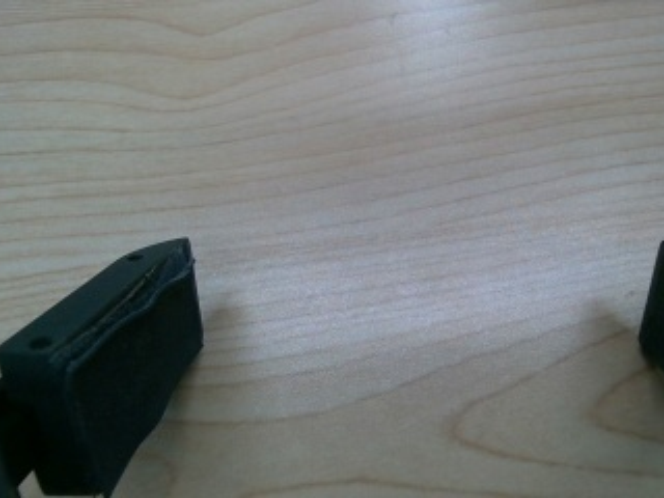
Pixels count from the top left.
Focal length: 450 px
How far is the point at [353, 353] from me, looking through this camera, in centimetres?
9.7
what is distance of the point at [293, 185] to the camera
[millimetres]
115
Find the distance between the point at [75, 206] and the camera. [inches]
4.7
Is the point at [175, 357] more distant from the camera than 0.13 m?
No.
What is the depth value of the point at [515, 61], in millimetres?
125
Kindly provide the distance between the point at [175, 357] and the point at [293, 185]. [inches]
2.1
